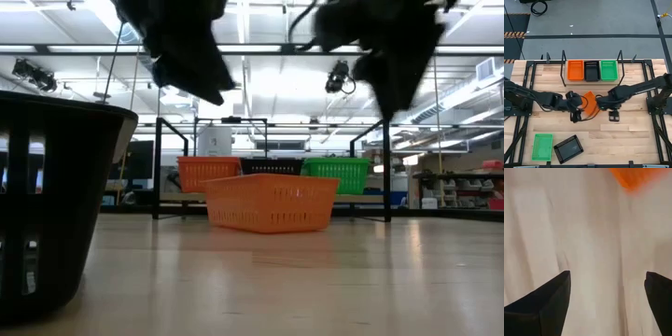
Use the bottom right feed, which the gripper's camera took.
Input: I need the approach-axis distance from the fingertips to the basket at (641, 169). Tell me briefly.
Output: About 12.6 cm, forward only.
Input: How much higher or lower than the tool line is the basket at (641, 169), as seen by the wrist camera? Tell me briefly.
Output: Just 7.6 cm up.
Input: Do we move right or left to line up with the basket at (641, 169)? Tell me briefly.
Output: right
